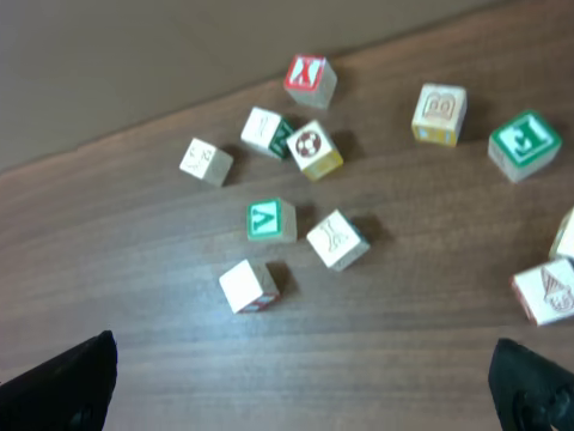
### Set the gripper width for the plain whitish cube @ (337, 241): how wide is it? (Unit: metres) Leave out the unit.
0.032

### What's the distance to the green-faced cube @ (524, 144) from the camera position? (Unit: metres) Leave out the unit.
0.238

